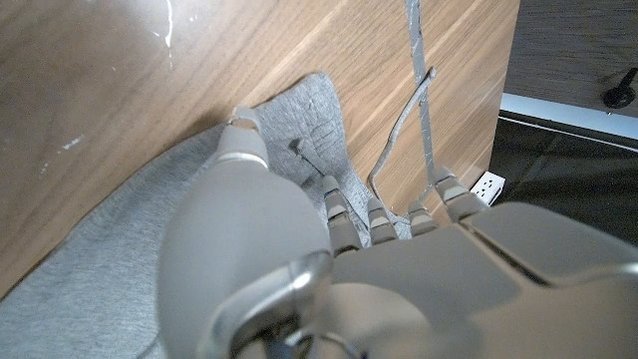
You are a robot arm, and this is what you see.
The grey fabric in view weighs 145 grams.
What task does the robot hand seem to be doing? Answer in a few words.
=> Handling a piece of grey fabric
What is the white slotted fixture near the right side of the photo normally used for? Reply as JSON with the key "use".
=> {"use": "plugging in electrical devices"}
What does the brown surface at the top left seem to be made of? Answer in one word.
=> Wood
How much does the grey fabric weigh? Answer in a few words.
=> 145 grams
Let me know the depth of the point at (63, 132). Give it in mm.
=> That's 120 millimeters.
